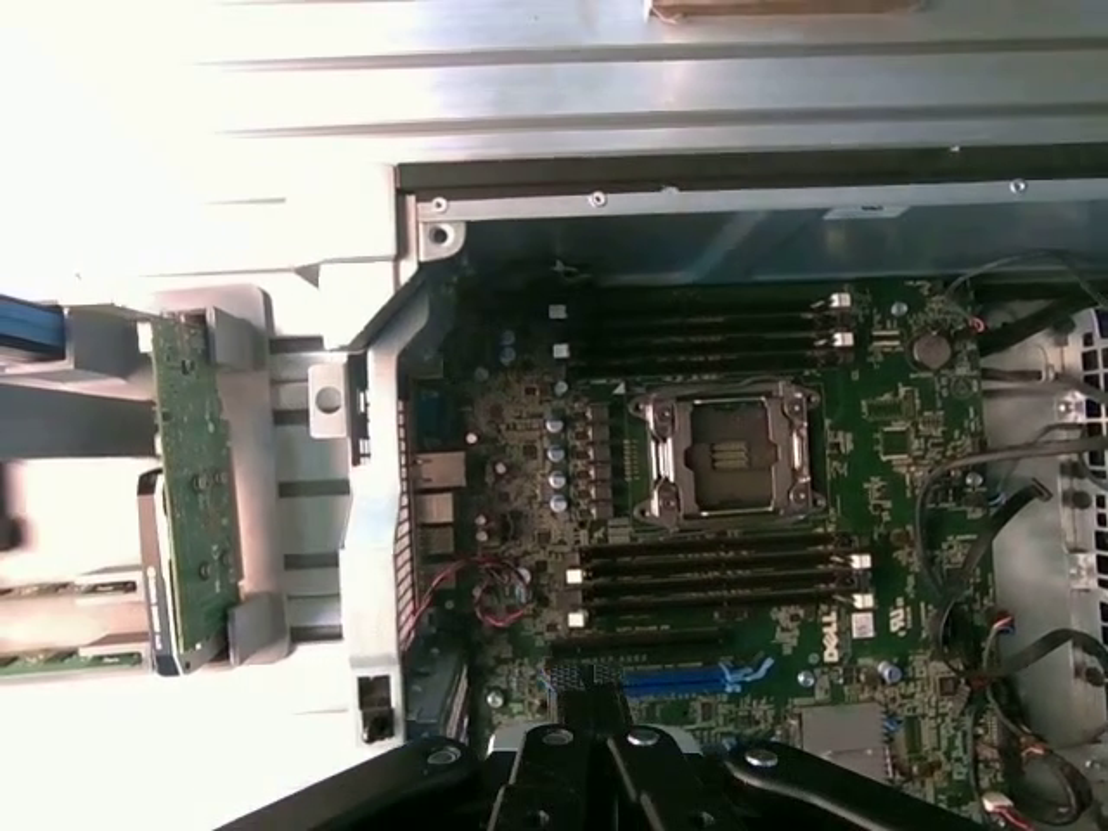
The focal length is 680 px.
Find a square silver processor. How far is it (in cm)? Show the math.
Location: (729, 445)
Endpoints: (652, 457), (807, 449)
Size in pixels = sqrt((807 - 652)^2 + (457 - 449)^2) = 155 px
Actual size: about 8.3 cm
Depth = focal length * actual size / size in pixels = 680 * 8.3 / 155 = 36.4 cm
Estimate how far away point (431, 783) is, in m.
0.092
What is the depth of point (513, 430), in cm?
36.2
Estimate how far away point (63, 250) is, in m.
0.377
